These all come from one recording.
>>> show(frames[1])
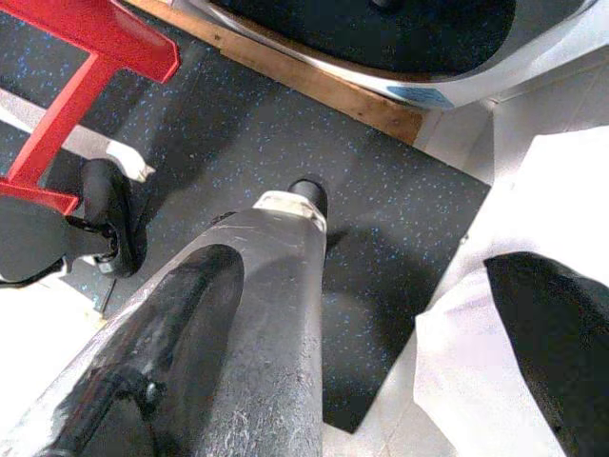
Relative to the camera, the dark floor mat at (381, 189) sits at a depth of 0.60m.
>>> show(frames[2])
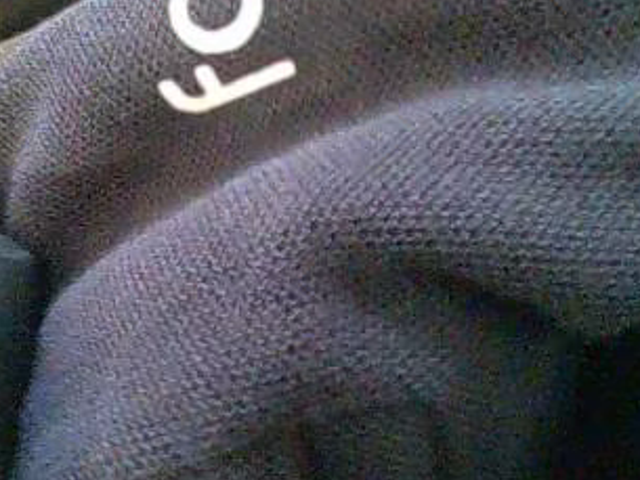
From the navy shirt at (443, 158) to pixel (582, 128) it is 0.01m.
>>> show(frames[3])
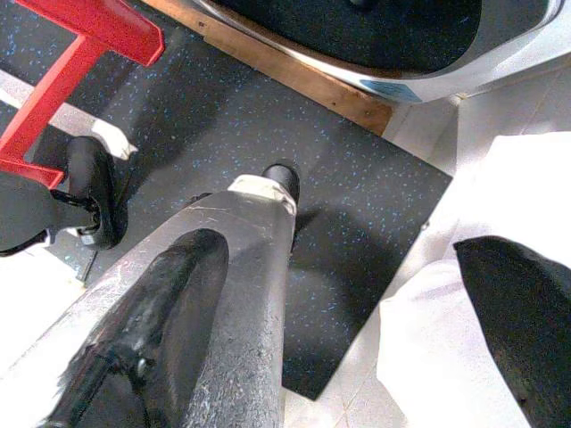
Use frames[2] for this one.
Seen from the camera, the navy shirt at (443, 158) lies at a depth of 0.07m.
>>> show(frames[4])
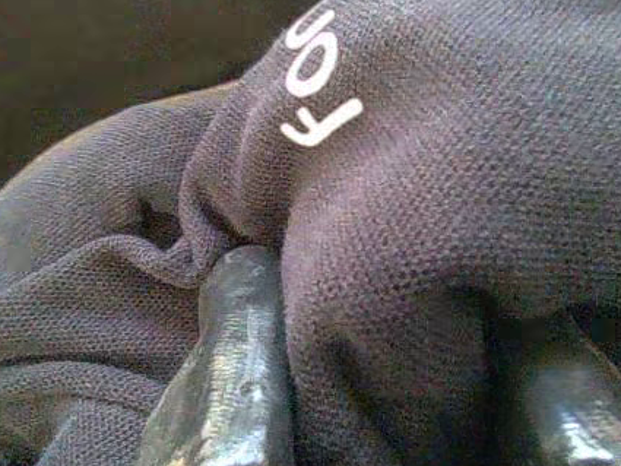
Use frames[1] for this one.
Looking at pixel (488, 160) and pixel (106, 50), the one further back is pixel (488, 160).
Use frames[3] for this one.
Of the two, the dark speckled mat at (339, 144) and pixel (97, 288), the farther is the dark speckled mat at (339, 144).
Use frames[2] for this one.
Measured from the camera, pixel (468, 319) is 0.07m away.
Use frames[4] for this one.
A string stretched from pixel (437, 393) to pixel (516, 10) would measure 0.05m.
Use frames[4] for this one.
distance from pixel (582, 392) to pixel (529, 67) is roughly 0.04m
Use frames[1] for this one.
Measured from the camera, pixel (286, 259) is 0.17m away.
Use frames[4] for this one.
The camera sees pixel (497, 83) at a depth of 0.06m.
